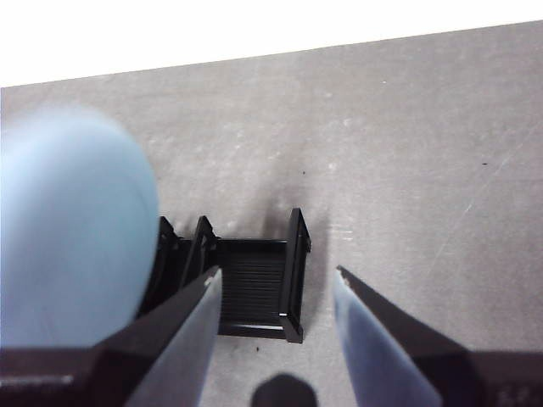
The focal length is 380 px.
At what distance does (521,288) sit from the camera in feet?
1.248

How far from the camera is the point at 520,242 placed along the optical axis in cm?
40.7

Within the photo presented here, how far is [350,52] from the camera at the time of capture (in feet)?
2.172

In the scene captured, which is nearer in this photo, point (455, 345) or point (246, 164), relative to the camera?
point (455, 345)

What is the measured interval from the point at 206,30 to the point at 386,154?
41.6 cm

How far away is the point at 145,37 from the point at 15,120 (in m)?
0.321

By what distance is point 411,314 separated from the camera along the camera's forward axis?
39.2 centimetres

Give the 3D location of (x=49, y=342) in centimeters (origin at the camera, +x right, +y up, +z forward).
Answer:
(-14.5, -8.9, 24.3)

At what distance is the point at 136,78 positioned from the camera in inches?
30.29

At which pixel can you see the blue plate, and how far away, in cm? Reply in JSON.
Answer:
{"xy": [72, 229], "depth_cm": 27.1}

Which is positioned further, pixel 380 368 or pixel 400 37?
pixel 400 37

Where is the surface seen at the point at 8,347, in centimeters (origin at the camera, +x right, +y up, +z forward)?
(-15.3, -8.3, 21.7)

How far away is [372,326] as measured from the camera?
0.307 ft

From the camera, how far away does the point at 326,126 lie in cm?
57.2

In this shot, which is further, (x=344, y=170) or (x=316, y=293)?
(x=344, y=170)

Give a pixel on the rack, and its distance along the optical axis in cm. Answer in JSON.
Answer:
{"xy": [254, 284], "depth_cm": 44.6}

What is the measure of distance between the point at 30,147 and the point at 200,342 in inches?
9.51

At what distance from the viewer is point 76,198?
0.917 ft

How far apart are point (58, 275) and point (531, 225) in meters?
0.449
